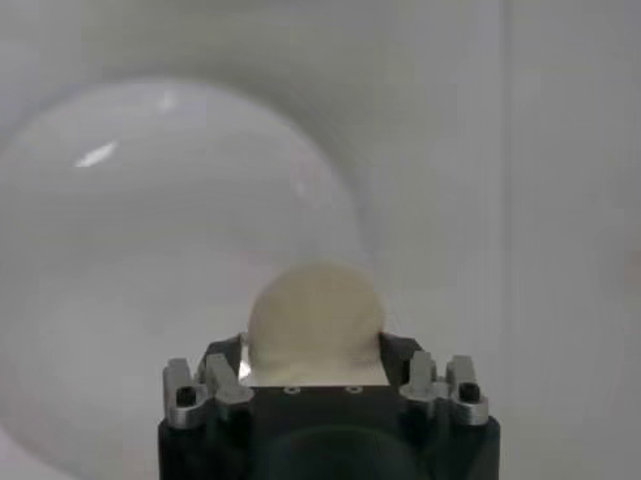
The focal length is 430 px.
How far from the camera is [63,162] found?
0.973ft

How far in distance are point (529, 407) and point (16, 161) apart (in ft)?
1.790

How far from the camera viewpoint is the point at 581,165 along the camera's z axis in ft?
1.718

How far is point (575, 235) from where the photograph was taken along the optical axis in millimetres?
519

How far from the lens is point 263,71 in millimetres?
375

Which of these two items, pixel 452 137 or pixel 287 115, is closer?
pixel 287 115

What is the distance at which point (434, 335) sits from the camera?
446 mm

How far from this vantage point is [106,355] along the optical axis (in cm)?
31.8

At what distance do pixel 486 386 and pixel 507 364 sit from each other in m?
0.035

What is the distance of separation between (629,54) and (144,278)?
620 millimetres

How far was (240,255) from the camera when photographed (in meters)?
0.362

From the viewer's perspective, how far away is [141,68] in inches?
13.21

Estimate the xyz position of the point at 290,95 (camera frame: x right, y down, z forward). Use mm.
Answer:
(-27, -128, 384)

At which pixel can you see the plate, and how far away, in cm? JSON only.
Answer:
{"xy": [109, 262], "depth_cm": 32.0}

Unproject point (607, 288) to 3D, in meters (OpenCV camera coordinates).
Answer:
(0.347, 0.060, 0.540)

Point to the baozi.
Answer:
(313, 317)

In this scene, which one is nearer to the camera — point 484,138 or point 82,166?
point 82,166

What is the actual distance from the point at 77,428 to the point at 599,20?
69.0cm
